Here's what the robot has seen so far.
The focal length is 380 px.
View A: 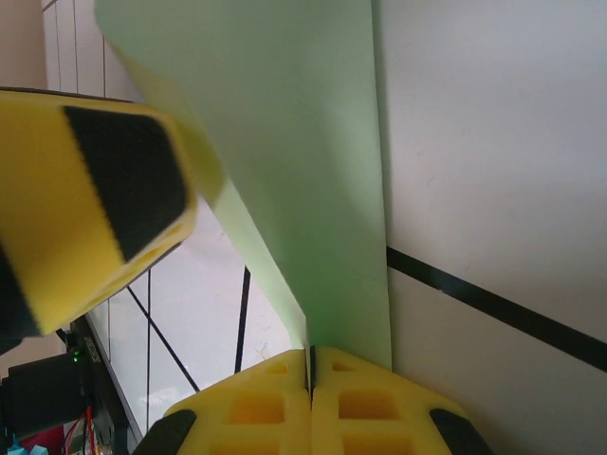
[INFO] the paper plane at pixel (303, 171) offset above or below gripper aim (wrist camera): 4.4 cm up
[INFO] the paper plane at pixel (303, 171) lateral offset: 0.2 cm left
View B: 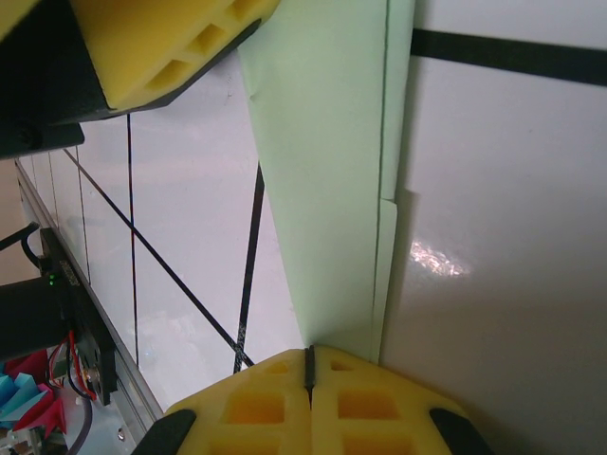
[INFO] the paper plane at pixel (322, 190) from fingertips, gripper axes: 0.2 cm right; 4.4 cm up; 1.0 cm forward
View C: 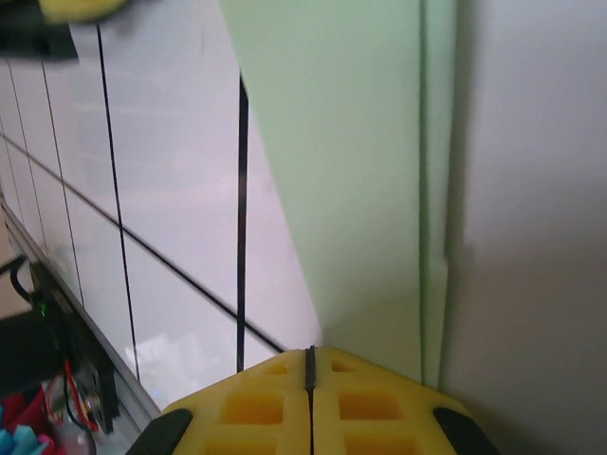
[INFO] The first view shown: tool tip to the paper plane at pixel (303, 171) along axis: 2.3 cm
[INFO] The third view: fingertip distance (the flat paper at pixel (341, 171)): 5.0 cm
